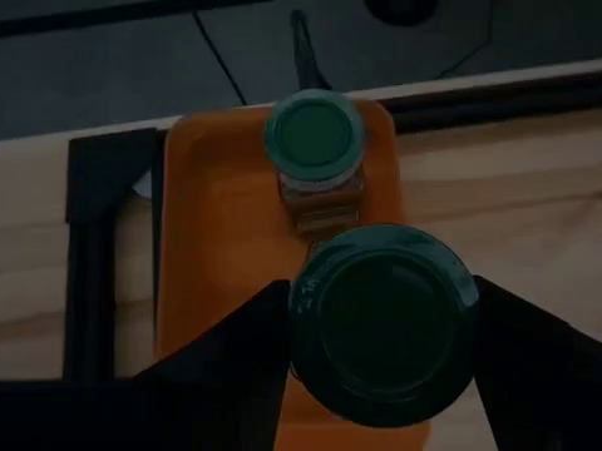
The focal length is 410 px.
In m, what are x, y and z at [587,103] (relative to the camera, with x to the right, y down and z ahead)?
(0.213, -0.091, 0.284)

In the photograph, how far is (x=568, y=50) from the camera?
4.025 ft

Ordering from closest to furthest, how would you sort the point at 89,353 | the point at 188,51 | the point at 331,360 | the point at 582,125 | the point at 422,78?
the point at 331,360, the point at 89,353, the point at 582,125, the point at 422,78, the point at 188,51

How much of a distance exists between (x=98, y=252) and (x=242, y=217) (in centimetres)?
9.7

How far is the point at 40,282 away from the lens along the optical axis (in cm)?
29.9

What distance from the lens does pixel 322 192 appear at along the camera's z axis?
195mm

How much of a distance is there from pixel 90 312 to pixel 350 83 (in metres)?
1.169

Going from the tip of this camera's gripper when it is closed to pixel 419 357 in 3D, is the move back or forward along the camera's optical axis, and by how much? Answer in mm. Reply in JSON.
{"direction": "back", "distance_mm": 23}

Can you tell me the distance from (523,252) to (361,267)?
0.222m

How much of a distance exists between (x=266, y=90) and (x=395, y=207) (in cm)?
115.8

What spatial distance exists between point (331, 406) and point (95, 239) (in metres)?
0.244

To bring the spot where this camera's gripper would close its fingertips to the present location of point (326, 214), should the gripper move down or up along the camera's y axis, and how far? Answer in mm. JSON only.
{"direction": "up", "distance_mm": 26}

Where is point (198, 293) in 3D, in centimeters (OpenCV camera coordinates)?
(-6.6, 4.5, 27.0)

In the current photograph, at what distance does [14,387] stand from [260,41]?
147.8cm

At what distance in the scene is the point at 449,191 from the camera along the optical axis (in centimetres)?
28.2

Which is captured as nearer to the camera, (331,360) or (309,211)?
(331,360)

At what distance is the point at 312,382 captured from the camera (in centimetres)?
8.7

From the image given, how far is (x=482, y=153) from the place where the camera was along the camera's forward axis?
0.944 feet

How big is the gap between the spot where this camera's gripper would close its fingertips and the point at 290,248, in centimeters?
17.5

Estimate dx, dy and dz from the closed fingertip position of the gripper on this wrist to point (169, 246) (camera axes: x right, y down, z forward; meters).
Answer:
(-0.092, -0.008, 0.127)

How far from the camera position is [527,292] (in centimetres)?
25.5

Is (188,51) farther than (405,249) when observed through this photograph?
Yes

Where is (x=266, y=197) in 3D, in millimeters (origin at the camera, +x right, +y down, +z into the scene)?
(-24, -20, 294)

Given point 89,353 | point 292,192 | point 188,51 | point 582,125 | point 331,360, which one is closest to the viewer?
point 331,360

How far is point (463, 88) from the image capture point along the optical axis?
0.290m

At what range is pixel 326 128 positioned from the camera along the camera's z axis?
0.184 meters
